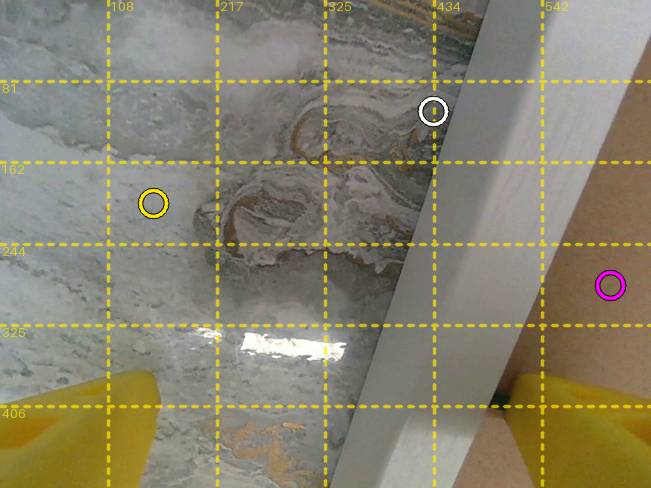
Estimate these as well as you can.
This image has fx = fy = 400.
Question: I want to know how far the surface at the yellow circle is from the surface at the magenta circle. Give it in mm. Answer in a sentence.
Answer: The segment joining the surface at the yellow circle and the surface at the magenta circle has a length of 113 millimeters.

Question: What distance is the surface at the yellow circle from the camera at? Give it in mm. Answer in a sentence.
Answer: In this image, the depth of the surface at the yellow circle is roughly 87 millimeters.

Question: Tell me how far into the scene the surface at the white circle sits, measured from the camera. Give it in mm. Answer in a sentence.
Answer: Seen from the camera, the surface at the white circle lies at a depth of 88 millimeters.

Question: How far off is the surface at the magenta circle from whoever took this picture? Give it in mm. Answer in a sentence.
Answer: Judging by eye, the surface at the magenta circle is 101 millimeters from the camera.

